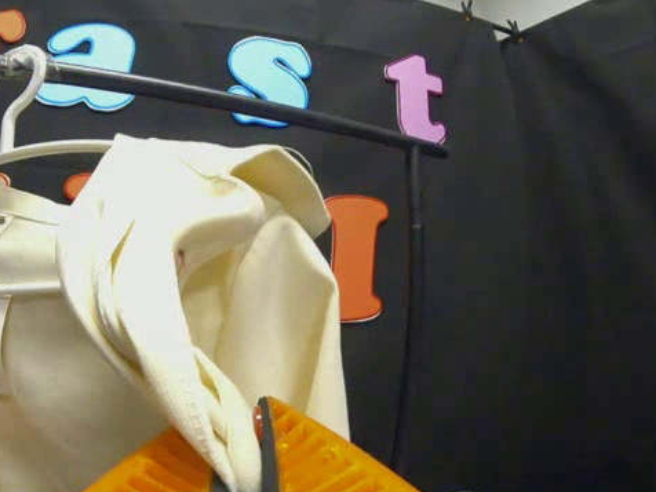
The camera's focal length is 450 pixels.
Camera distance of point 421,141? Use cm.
Point 421,141 sits about 51.7cm away.
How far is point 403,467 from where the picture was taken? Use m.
0.471m or so.
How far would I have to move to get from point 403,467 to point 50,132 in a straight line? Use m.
Best guess: 0.941m.
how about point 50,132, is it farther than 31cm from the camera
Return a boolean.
true
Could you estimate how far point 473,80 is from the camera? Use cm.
Its depth is about 126.0cm.
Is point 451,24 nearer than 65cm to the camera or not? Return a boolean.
false
